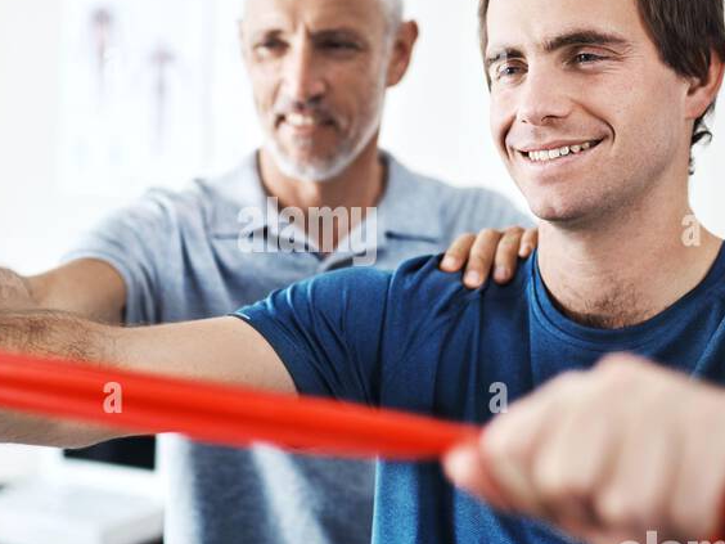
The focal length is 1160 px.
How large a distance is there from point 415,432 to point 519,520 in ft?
1.54

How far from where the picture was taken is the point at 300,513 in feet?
5.41

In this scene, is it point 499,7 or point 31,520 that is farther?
point 31,520

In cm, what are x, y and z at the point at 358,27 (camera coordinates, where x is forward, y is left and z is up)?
(173, 1, 36)

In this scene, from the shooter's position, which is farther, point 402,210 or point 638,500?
point 402,210

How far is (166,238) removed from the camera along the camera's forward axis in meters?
1.69

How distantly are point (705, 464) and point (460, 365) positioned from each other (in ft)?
2.15

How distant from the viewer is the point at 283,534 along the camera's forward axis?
1682mm

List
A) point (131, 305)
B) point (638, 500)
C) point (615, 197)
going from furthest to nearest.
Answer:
point (131, 305) → point (615, 197) → point (638, 500)

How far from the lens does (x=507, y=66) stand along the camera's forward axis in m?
1.26

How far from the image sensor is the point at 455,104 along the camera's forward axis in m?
2.42

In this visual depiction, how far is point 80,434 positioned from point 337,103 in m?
0.66

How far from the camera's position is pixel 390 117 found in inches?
97.2

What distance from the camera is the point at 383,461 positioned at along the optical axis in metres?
1.37

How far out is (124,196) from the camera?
2.93 meters

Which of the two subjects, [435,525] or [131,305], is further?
[131,305]

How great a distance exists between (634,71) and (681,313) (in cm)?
26

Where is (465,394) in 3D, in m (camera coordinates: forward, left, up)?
(1.31, -0.12, -0.14)

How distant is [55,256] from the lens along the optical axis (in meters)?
3.02

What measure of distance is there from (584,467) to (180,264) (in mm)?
1091

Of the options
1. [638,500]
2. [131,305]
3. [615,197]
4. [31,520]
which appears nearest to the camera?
[638,500]

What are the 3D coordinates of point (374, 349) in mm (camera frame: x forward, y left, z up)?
(1353, -14, -90)

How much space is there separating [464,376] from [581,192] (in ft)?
0.82
